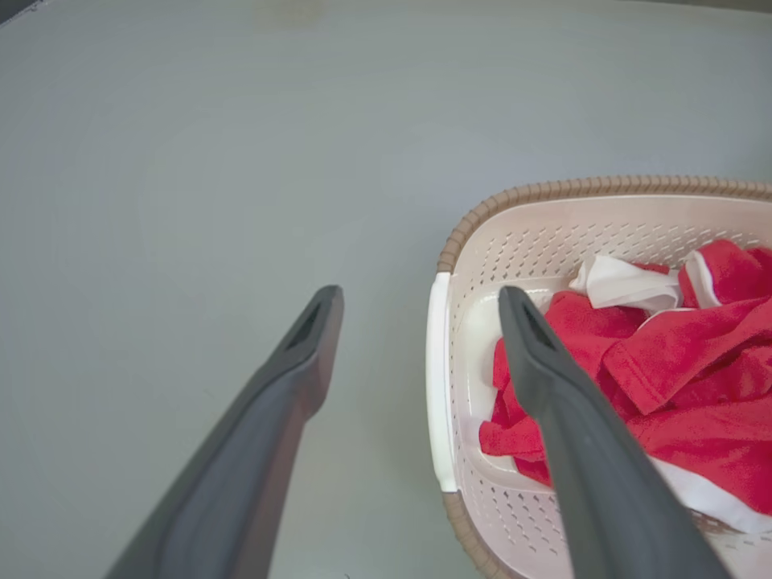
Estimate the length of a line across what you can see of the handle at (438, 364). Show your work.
Physical span ≈ 10.8 cm
Edge pixels: (436, 275), (443, 491)
Span in the image = √((443 − 436)² + (491 − 275)²) = 216 px
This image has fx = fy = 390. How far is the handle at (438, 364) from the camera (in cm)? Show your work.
Distance = focal length × physical span ÷ span in the image = 390 × 10.8 ÷ 216 = 19.5 cm
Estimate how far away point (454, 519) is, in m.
0.187
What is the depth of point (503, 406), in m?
0.316
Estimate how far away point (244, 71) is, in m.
0.430
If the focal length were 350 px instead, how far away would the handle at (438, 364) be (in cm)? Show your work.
Distance = focal length × physical span ÷ span in the image = 350 × 10.8 ÷ 216 = 17.5 cm
